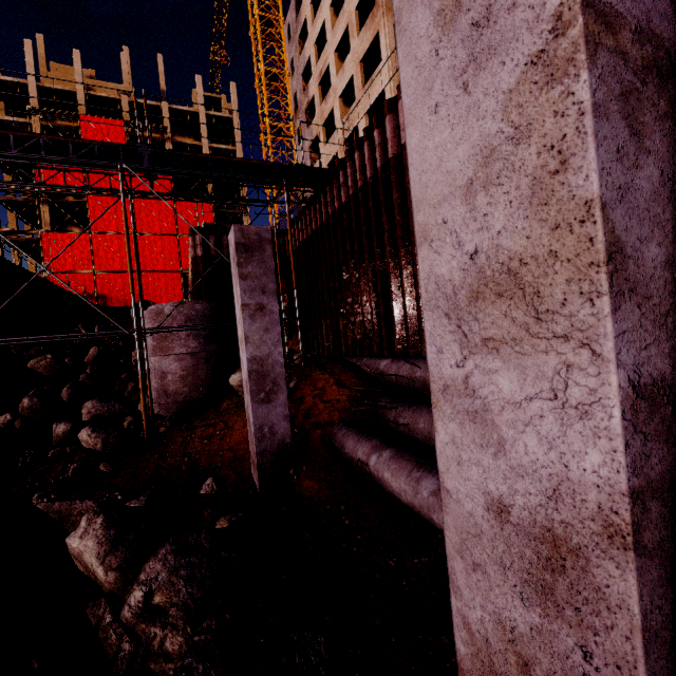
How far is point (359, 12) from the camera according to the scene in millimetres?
26688

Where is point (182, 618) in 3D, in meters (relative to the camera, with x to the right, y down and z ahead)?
(-1.06, 1.90, 2.29)

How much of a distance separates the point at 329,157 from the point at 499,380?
36.0 m

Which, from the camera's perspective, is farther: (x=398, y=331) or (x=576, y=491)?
(x=398, y=331)

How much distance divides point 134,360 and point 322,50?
35825 mm

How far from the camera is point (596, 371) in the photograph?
0.74 m

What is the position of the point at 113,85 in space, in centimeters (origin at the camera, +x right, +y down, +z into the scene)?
(-2694, -3036, 4056)

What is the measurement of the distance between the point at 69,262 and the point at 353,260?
118 ft

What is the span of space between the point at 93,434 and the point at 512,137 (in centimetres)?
986

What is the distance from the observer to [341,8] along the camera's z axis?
99.9 ft

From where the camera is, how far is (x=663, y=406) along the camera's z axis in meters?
0.78

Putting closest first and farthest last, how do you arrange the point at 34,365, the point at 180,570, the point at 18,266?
the point at 180,570 → the point at 34,365 → the point at 18,266

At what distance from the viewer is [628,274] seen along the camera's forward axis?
2.42ft

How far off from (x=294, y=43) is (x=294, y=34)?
2.84 ft

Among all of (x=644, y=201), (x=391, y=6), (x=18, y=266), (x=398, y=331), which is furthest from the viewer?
(x=391, y=6)

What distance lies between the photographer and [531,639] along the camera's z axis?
0.95 m

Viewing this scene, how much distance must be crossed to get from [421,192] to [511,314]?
0.56 m

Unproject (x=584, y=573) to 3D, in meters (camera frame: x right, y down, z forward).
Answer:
(0.58, 0.56, 0.80)

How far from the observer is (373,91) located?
24.6 meters

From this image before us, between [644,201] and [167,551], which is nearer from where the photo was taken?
[644,201]

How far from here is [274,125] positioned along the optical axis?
101 feet

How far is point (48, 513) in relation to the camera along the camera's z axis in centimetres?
332

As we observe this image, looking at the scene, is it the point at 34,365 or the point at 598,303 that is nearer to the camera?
the point at 598,303
